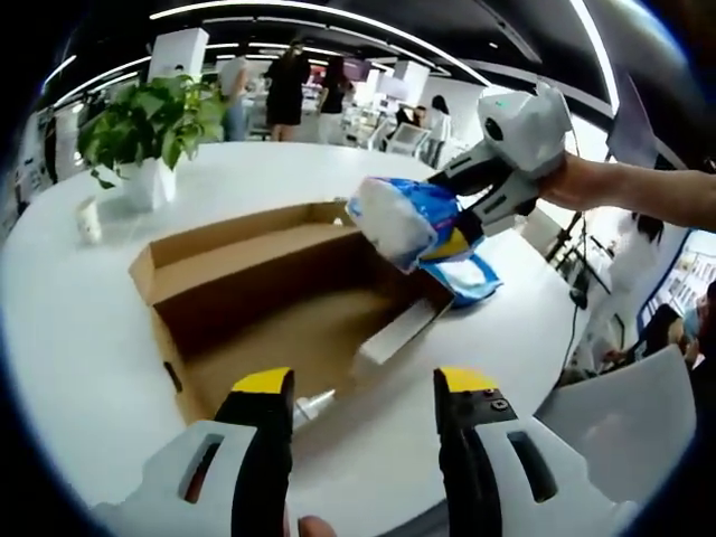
**Question:** Report the depth value at the soft blue-and-white plastic pack seen at (397, 218).
(1) 0.75 meters (2) 1.50 meters (3) 0.38 meters (4) 0.19 meters
**Answer:** (4) 0.19 meters

**Question:** From the camera, how far is the open brown cardboard shoe box seen at (214, 241)?
(1) 0.31 meters (2) 0.56 meters
**Answer:** (1) 0.31 meters

**Question:** Need to know the nearer one: the spot at (350, 250) or the spot at (463, 252).
(1) the spot at (350, 250) (2) the spot at (463, 252)
**Answer:** (2) the spot at (463, 252)

**Question:** From the camera's viewpoint, is the spot at (488, 112) closer in than the spot at (471, 360)?
(1) No (2) Yes
**Answer:** (2) Yes

**Question:** Determine whether the spot at (404, 191) is positioned at a distance of less than 0.081 meters from the camera.
(1) Yes (2) No
**Answer:** (2) No

**Question:** Find the depth of the spot at (506, 338).
(1) 0.36 meters (2) 0.73 meters
**Answer:** (1) 0.36 meters

**Question:** Depth to the spot at (201, 377), please.
(1) 0.28 meters (2) 0.19 meters
**Answer:** (2) 0.19 meters

